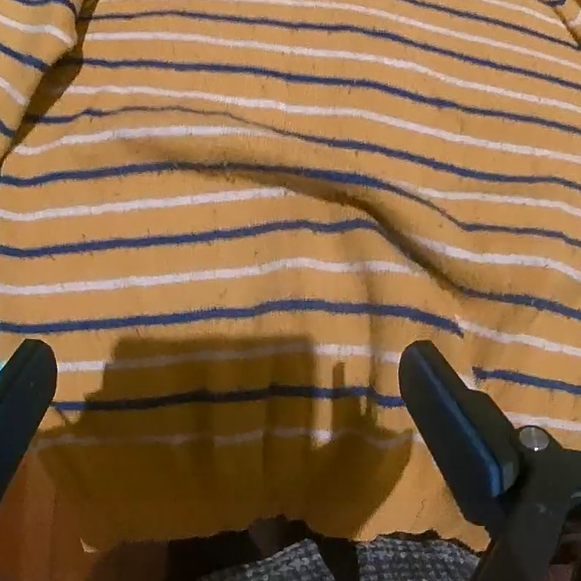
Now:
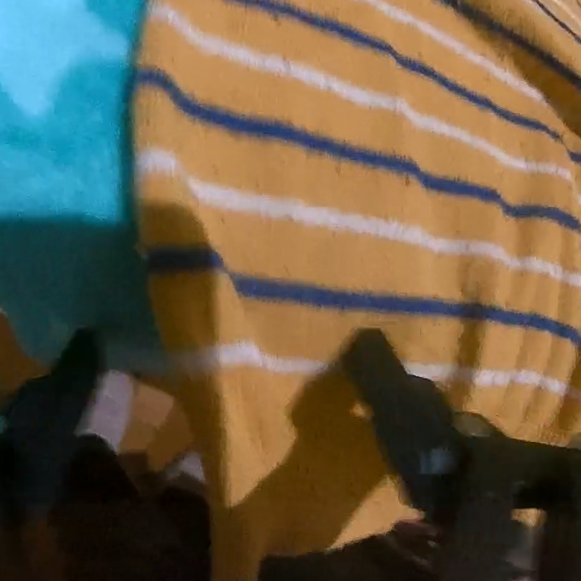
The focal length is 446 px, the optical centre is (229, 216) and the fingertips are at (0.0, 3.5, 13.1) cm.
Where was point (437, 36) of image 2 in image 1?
[161, 206]
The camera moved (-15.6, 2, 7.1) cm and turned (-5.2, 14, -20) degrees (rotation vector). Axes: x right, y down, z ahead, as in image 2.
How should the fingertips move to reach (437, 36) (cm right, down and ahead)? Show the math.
Same point in image 1: (161, 206)
Lens distortion: too large to triangulate
Depth by eye: about 14.1 cm
Right of the camera: about 7.6 cm
Down from the camera: about -6.6 cm
Offset = (right, down, depth) - fingertips = (7.6, -6.6, 14.1) - (0.0, 3.5, 13.1) = (7.6, -10.1, 1.0) cm
Would the fingertips close on that exact spot? no
